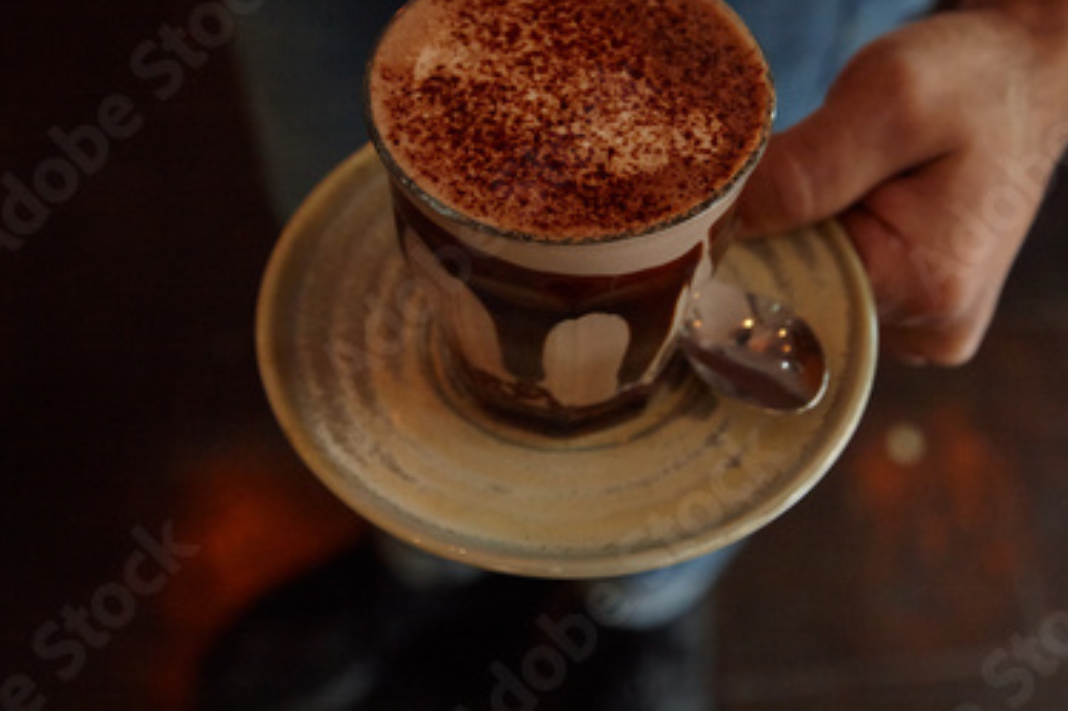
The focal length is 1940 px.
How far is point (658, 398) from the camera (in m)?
0.470
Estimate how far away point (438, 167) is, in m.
0.407
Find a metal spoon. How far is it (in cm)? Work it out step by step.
Location: (755, 349)
Edge pixels: (692, 309), (820, 395)
Apparent size = √((820 - 692)² + (395 - 309)²) = 154 px
Actual size ≈ 3.6 cm
Distance from the camera = focal length · actual size / apparent size = 1940 · 3.6 / 154 = 45.4 cm
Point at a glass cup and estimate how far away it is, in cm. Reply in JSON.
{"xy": [566, 169], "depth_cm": 40.6}
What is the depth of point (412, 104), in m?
0.418
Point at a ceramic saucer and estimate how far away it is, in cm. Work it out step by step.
Location: (509, 469)
Edge pixels: (264, 366), (835, 452)
Apparent size = √((835 - 264)² + (452 - 366)²) = 577 px
Actual size ≈ 13.5 cm
Distance from the camera = focal length · actual size / apparent size = 1940 · 13.5 / 577 = 45.4 cm
